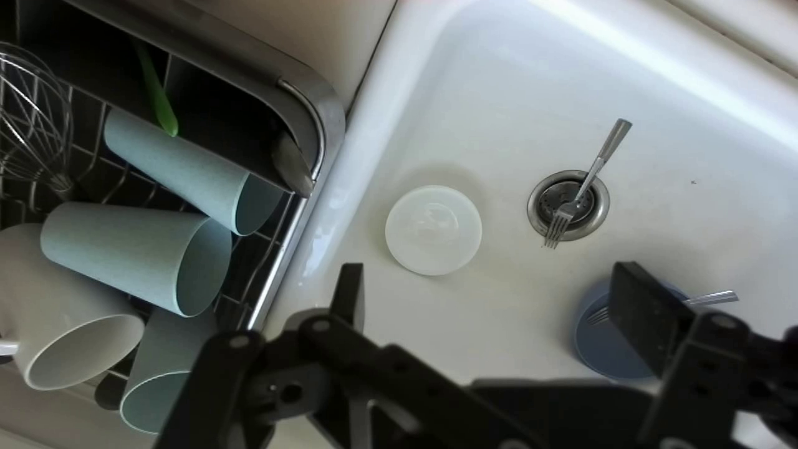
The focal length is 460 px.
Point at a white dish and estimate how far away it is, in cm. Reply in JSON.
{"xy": [433, 231], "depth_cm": 65.5}
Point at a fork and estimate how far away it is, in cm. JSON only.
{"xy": [714, 299], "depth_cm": 61.8}
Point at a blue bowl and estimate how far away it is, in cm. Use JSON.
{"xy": [604, 349], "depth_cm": 68.8}
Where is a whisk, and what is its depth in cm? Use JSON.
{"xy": [59, 181], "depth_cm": 43.7}
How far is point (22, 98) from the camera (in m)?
0.437
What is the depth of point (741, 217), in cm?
63.9
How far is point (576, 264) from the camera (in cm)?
70.1
